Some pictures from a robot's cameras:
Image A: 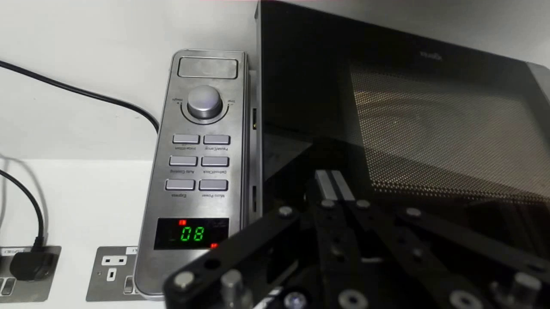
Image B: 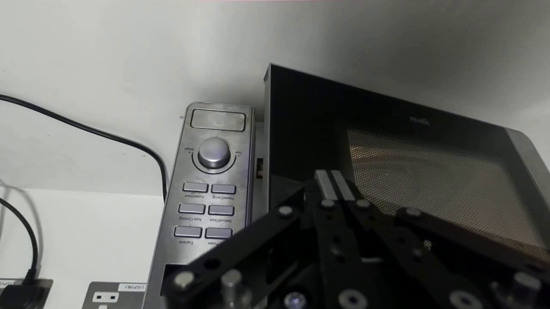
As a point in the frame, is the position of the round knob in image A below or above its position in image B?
Above
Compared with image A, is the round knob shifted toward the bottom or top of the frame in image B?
Bottom
